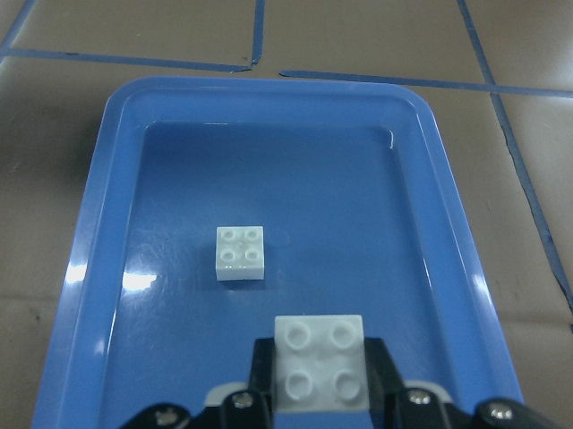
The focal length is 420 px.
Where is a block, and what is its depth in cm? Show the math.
Pixel: (239, 258)
Edge pixels: (239, 227), (239, 279)
Size in the image = 279 − 227 = 52 px
Physical size ≈ 3.5 cm
Distance = focal length × physical size ÷ size in the image = 420 × 3.5 ÷ 52 = 28.3 cm
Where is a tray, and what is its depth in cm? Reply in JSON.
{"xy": [337, 165], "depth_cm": 34.7}
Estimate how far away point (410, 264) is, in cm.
30.5
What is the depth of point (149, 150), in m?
0.34
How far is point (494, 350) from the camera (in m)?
0.24
